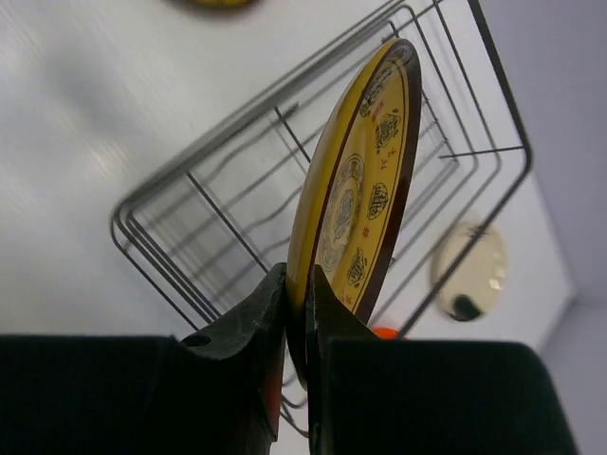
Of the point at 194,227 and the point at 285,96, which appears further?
the point at 285,96

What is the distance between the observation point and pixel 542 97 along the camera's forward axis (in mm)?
562

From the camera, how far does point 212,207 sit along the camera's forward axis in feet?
1.165

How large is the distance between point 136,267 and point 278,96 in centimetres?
22.0

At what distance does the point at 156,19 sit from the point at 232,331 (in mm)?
343

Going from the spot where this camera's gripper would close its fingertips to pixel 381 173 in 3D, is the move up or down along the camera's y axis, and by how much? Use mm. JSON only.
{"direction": "up", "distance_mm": 48}

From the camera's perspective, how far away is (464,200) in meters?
0.552

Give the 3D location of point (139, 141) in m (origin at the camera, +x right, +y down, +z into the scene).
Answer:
(-0.152, -0.074, 0.327)

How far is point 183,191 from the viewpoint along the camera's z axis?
34.7 cm

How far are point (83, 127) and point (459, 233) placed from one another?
0.475 meters

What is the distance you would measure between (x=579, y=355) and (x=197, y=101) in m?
0.800

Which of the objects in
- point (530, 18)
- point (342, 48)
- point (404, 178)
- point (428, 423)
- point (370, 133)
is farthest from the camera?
point (530, 18)

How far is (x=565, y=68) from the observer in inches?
20.24

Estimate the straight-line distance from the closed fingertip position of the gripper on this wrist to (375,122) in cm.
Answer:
9.5

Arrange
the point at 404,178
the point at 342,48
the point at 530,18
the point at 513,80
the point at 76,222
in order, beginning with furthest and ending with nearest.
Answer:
the point at 513,80 → the point at 530,18 → the point at 342,48 → the point at 76,222 → the point at 404,178

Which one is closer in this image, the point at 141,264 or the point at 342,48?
the point at 141,264

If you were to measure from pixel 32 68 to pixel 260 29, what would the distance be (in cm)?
20.3

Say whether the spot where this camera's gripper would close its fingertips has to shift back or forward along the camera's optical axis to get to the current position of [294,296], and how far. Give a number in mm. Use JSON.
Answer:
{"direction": "back", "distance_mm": 37}

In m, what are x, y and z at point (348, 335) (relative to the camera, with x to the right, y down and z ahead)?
(0.008, 0.023, 0.079)

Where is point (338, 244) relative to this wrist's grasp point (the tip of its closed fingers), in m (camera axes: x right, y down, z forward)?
(0.020, -0.008, 0.058)

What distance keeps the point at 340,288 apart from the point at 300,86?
0.870ft

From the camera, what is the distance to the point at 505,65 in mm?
568

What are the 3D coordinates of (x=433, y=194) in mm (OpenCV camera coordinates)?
(170, -42, 518)

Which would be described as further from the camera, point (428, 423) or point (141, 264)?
point (141, 264)

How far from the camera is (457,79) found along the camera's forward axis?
0.529 metres

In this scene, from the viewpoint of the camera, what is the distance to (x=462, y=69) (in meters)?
0.524

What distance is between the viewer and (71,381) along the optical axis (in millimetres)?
32
